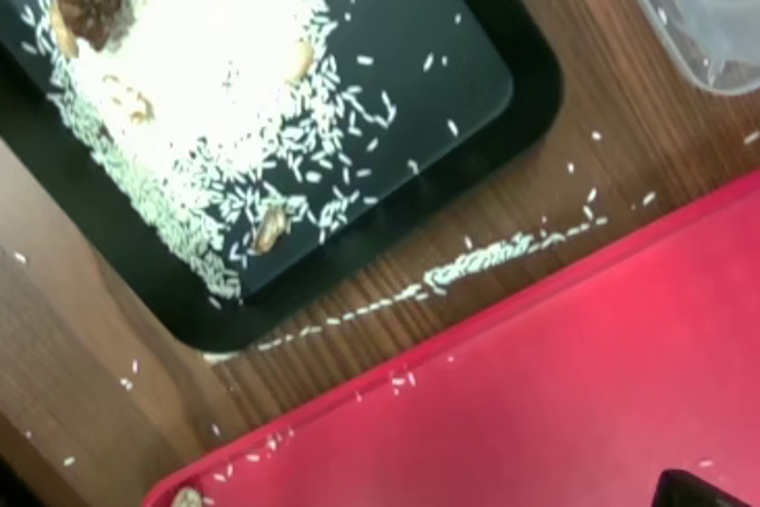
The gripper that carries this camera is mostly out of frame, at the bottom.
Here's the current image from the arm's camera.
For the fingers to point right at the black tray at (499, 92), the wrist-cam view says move up.
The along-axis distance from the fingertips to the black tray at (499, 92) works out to 22cm.
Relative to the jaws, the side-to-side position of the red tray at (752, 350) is 20cm to the right.
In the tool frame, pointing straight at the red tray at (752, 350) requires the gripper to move down.
